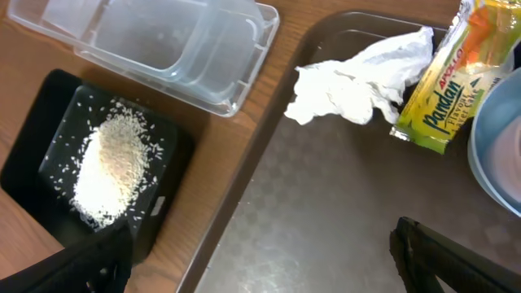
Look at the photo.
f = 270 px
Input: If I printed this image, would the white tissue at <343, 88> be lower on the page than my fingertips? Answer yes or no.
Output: no
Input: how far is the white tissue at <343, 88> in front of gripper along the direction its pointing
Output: ~16.3 centimeters
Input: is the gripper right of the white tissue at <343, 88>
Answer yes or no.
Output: no
